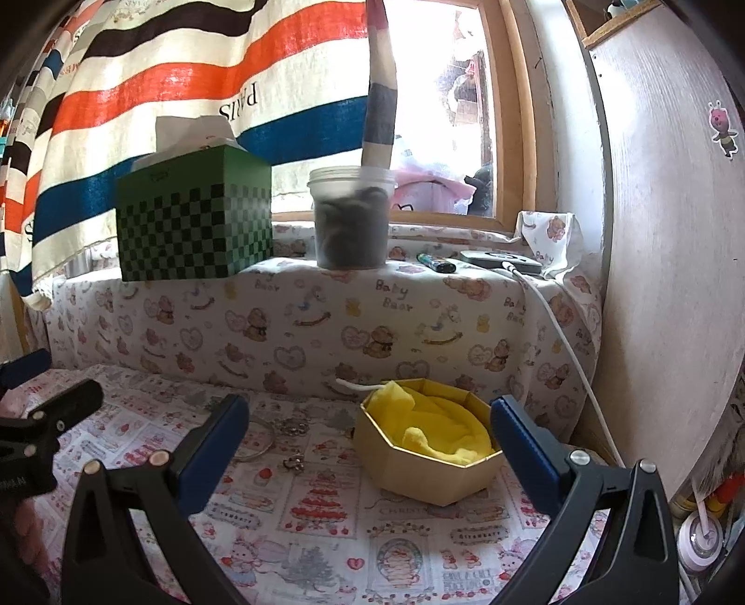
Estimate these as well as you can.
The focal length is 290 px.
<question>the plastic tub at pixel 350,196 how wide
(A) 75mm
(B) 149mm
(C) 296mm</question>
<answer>A</answer>
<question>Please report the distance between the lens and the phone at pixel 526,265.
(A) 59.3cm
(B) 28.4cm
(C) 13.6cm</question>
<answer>B</answer>
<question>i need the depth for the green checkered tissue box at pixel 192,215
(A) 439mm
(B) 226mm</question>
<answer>B</answer>
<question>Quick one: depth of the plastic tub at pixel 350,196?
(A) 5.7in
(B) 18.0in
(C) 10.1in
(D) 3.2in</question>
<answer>C</answer>
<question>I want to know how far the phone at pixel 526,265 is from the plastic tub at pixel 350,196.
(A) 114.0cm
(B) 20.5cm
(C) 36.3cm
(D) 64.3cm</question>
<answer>B</answer>
